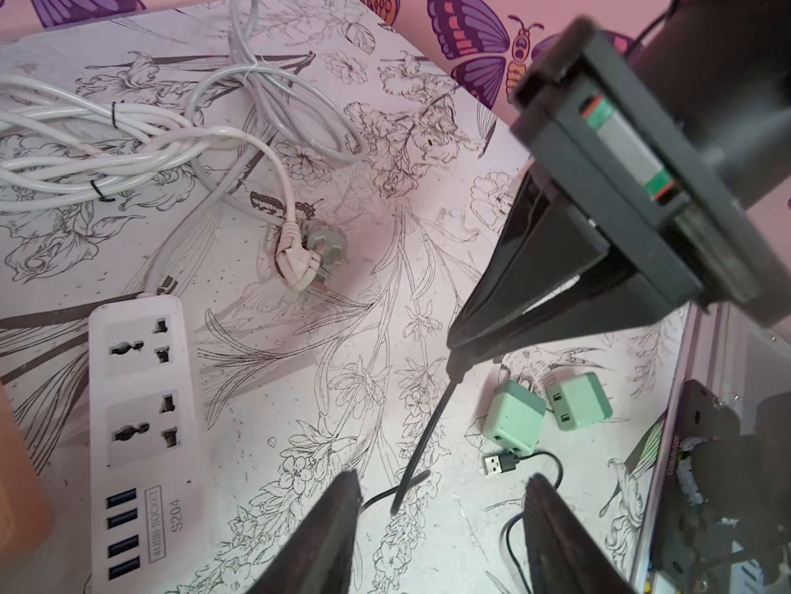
Distance the end effector must still advance to come level with the small charger block @ (516, 413)?
[a] 0.154 meters
[b] 0.083 meters
[a]
is the gripper right of the white plastic power strip @ (145, 438)
[a] No
[b] Yes
[b]
I need to center on the small charger block @ (516, 413). Shift left or right?
[a] right
[b] left
[a]
What is the depth value of the white plastic power strip @ (145, 438)?
[a] 1.553 meters
[b] 0.781 meters
[c] 0.393 meters
[d] 0.198 meters
[d]
